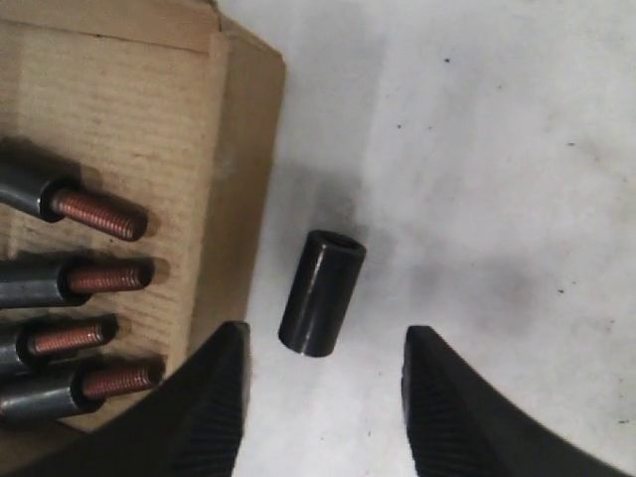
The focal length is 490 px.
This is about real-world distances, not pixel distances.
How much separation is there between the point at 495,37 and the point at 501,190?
40 millimetres

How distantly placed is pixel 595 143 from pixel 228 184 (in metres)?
0.095

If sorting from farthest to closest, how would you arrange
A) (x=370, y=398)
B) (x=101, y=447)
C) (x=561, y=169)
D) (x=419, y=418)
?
(x=370, y=398) → (x=561, y=169) → (x=419, y=418) → (x=101, y=447)

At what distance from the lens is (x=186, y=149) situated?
161 millimetres

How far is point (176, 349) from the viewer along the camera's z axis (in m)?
0.127

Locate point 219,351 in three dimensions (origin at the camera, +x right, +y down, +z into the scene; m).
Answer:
(-0.019, 0.026, 0.096)

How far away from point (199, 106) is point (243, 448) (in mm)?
117

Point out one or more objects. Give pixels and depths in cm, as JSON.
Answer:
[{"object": "black sleeve", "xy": [322, 292], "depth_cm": 13.9}, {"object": "cardboard box", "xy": [130, 128], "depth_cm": 16.6}]

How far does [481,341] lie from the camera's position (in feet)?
0.465

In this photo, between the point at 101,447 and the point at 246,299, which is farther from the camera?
the point at 246,299

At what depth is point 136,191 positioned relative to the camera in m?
0.169

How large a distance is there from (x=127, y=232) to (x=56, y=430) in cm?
8.6

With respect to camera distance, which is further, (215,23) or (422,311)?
(422,311)

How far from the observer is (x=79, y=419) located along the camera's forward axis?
188mm

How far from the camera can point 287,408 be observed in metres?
0.164

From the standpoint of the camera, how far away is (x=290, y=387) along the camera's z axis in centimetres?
16.3

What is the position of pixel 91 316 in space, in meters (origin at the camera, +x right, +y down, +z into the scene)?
(-0.083, 0.036, 0.180)

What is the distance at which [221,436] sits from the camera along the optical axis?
91 mm
